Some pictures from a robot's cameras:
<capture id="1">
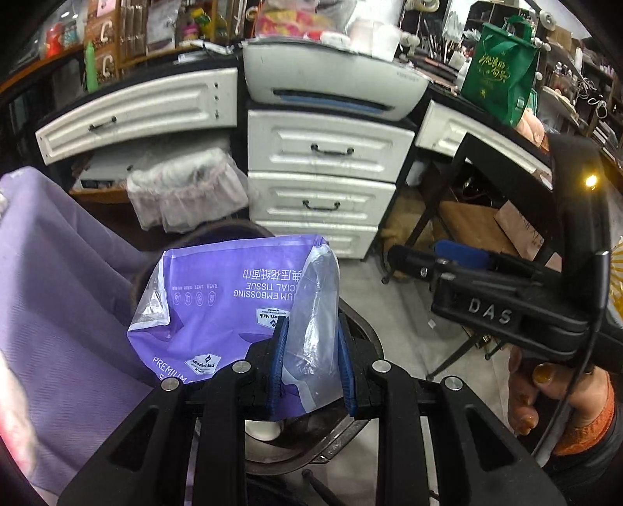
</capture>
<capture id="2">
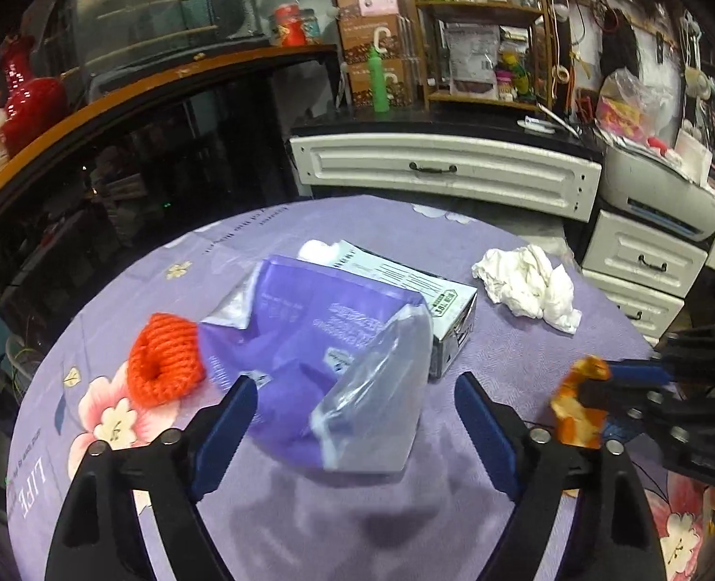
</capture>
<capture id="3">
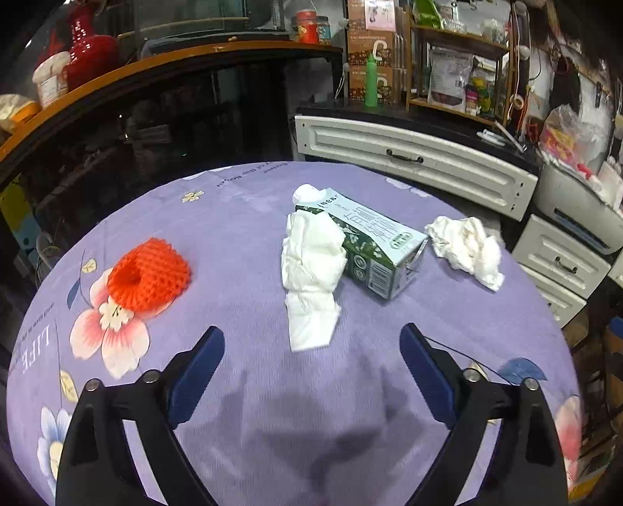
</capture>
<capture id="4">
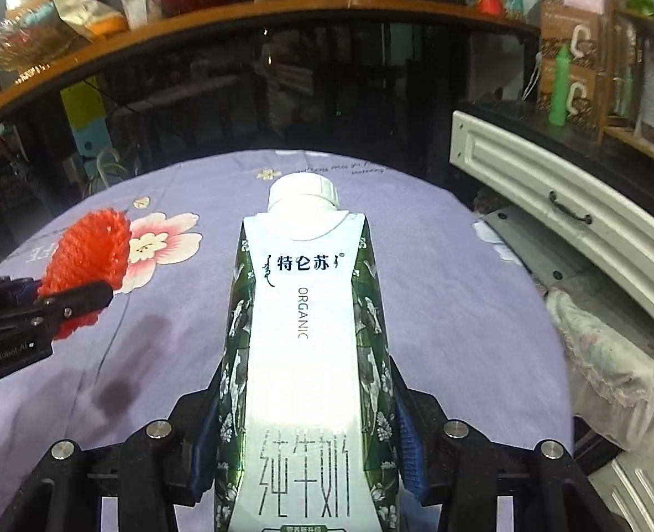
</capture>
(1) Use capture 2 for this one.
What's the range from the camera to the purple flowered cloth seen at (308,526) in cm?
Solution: The camera is 11.8 cm from the purple flowered cloth seen at (308,526).
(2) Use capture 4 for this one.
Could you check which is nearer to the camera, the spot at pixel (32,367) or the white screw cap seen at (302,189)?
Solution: The white screw cap seen at (302,189) is in front.
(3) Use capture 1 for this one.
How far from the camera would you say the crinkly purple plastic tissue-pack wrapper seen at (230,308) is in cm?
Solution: Its depth is about 13.6 cm.
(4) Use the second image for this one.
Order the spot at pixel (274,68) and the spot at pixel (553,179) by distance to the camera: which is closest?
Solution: The spot at pixel (553,179).
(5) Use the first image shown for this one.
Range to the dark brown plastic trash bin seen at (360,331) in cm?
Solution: Approximately 24.9 cm.
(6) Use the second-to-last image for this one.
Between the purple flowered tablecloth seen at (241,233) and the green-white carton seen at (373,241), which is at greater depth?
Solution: The purple flowered tablecloth sits farther back.
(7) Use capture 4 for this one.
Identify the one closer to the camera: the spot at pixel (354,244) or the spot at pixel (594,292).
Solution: The spot at pixel (354,244) is closest.
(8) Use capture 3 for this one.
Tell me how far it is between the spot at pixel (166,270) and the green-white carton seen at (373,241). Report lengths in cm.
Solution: approx 17.9 cm
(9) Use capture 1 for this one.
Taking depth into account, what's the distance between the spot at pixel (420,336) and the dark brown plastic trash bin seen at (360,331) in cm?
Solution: They're about 71.5 cm apart.
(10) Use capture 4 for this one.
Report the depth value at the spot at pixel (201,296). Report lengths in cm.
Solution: Close to 29.8 cm.
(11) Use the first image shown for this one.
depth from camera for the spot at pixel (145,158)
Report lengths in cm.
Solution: It's 58.0 cm away.
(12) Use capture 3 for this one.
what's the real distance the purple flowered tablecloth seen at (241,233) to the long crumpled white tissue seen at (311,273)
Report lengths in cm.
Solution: I get 12.5 cm.
